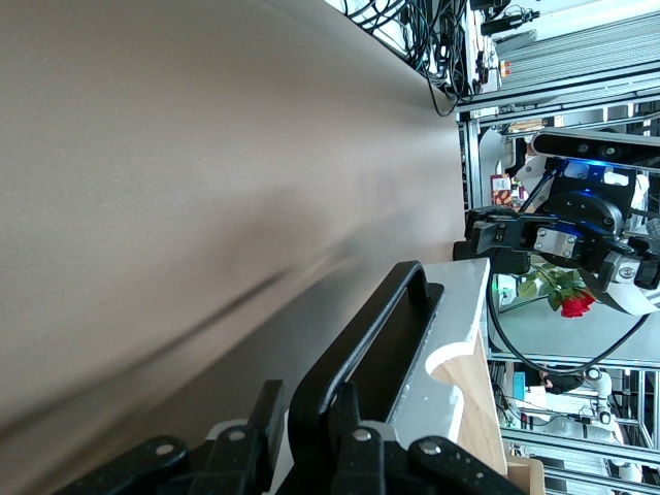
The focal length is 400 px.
Input: Report the depth value at the spot at (232, 320).
(A) 30.2 cm (B) 21.5 cm (C) 10.8 cm (D) 15.2 cm
Output: (A) 30.2 cm
Input: whats closer to the camera the spot at (2, 213) or the spot at (240, 98)
(A) the spot at (240, 98) (B) the spot at (2, 213)
Output: (B) the spot at (2, 213)
Input: Let me know the depth of the spot at (2, 145).
(A) 17.2 cm (B) 4.4 cm (C) 8.7 cm
Output: (A) 17.2 cm
Input: Distance, the spot at (232, 320) to the spot at (368, 113)?
(A) 71.9 cm (B) 11.4 cm (C) 39.0 cm (D) 21.1 cm
Output: (C) 39.0 cm
Input: Where along the depth axis is the spot at (309, 182), counting from the camera?
(A) 83.1 cm (B) 41.4 cm (C) 166.8 cm
Output: (B) 41.4 cm
Input: Estimate depth: the spot at (135, 208).
(A) 14.6 cm (B) 23.0 cm
Output: (B) 23.0 cm
Input: Taking 100 cm as the threshold, is the spot at (368, 113) beyond it from the camera?
(A) No (B) Yes
Output: (A) No
Input: Distance between the spot at (2, 213) and the spot at (2, 145) please
(A) 10.9 cm (B) 3.0 cm (C) 5.7 cm (D) 1.5 cm
Output: (B) 3.0 cm
